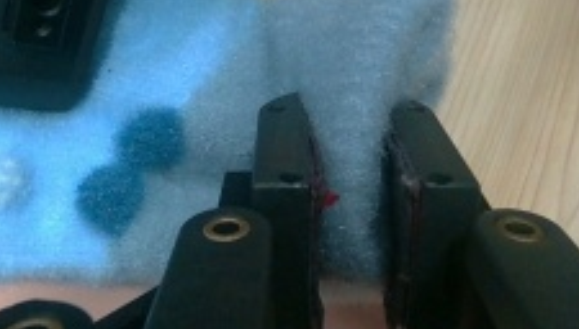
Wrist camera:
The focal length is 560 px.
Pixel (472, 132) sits 10 in from the camera.
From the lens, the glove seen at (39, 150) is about 4 in away.
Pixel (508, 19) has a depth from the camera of 10 in.
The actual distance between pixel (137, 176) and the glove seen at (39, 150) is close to 1 in.
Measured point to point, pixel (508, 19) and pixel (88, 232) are 9 in apart.
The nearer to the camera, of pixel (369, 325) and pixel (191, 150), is pixel (191, 150).
